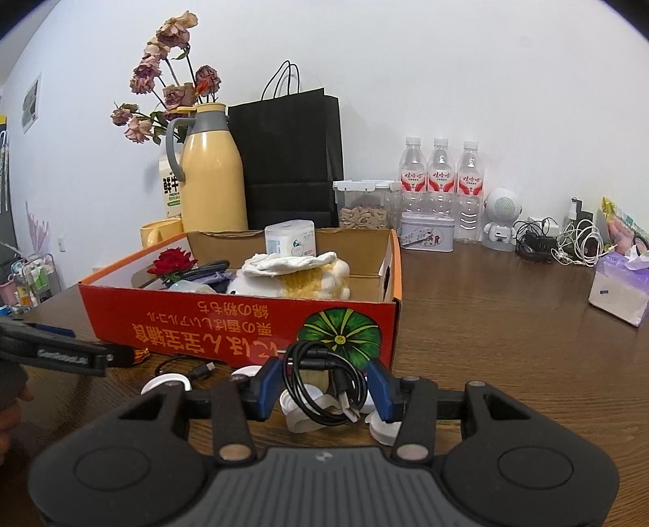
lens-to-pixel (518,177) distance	0.544 m
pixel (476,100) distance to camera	0.505 m
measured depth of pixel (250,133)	0.596 m
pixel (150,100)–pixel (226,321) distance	0.971 m
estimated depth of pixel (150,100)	0.722 m
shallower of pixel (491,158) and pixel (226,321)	Pixel (226,321)
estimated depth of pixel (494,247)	0.568 m
